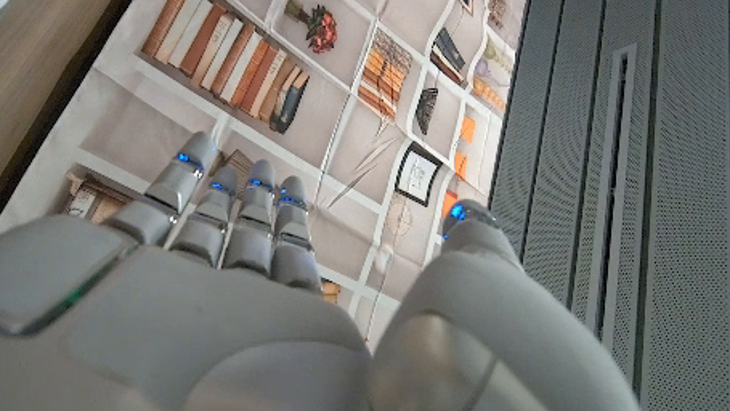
| the surface at <644, 53> distance from viewpoint | 159.2 cm |
| the surface at <571, 174> distance from viewpoint | 159.7 cm |
| the surface at <456, 28> distance from viewpoint | 89.1 cm |
| the surface at <85, 37> distance from viewpoint | 43.3 cm |
| the surface at <308, 48> distance from viewpoint | 64.3 cm |
| the surface at <502, 204> distance from viewpoint | 177.2 cm |
| Euclidean distance the surface at <644, 53> to the surface at <308, 48> | 157.2 cm |
| camera depth of the surface at <337, 71> | 67.9 cm |
